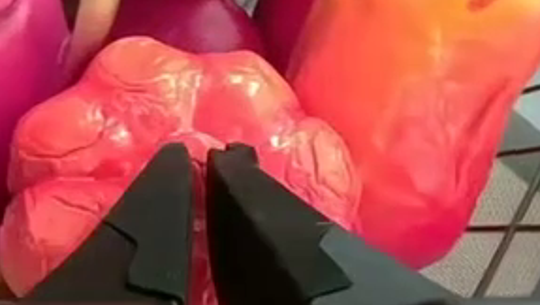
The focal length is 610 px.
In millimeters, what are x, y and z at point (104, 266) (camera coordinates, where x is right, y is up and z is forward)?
(-17, -12, 65)

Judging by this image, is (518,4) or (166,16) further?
(166,16)

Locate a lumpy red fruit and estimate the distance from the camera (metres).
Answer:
[151,95], 0.114 metres

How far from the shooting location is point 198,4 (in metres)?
0.174

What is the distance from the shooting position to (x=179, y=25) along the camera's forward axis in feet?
0.562

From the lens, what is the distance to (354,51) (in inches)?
5.36

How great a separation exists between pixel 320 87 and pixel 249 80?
0.024 m

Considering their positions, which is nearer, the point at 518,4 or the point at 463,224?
the point at 518,4

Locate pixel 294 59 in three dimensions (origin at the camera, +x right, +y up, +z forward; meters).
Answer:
(0.005, 0.022, 0.145)

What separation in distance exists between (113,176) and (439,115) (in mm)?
71

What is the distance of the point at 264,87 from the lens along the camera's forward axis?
0.120 metres

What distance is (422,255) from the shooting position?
152 millimetres

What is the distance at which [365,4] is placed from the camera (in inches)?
5.35

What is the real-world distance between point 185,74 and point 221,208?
0.036 meters

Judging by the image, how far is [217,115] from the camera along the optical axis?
11.6 centimetres

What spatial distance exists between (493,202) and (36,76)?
0.702ft

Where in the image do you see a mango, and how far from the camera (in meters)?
(437, 51), 0.134 meters

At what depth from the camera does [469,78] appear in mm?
137

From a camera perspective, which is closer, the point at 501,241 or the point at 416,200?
the point at 416,200
